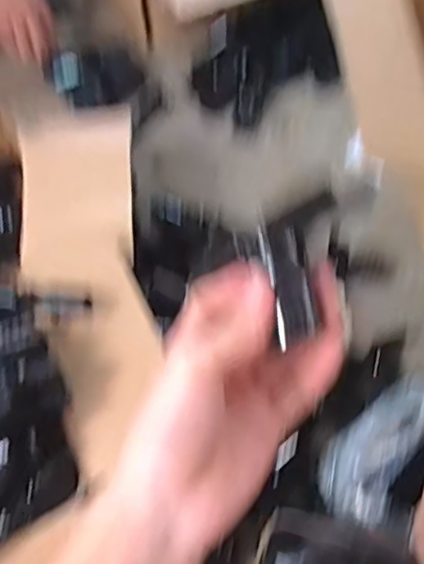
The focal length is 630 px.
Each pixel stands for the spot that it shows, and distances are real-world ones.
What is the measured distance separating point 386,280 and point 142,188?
0.393m

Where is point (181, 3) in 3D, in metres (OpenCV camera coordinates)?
(-0.039, -0.379, 0.939)

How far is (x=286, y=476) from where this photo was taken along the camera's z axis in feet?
2.349

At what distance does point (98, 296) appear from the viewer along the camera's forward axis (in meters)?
0.737

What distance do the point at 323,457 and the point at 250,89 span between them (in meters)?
0.590

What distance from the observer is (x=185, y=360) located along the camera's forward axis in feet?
0.995

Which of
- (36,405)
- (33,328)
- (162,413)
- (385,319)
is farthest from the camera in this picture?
(385,319)

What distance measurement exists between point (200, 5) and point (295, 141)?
24.7 cm

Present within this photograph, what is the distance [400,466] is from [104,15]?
92.0 centimetres

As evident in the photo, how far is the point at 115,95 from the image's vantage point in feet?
3.429

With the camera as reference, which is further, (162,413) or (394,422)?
(394,422)

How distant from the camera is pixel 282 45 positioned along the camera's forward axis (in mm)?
1065

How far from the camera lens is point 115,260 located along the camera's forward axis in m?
0.770

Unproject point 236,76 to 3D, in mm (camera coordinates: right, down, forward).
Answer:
(42, -318, 1046)

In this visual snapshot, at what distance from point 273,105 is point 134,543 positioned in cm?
87.1

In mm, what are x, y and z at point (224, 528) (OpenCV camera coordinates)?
(6, 123, 299)

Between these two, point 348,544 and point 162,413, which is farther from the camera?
point 348,544

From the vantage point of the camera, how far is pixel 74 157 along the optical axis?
854 millimetres

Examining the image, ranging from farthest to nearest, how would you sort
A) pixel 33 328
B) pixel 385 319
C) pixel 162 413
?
1. pixel 385 319
2. pixel 33 328
3. pixel 162 413

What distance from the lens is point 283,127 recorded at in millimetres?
1053

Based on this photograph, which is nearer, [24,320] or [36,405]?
[36,405]

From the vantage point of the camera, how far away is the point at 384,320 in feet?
2.860

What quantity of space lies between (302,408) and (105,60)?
927 mm
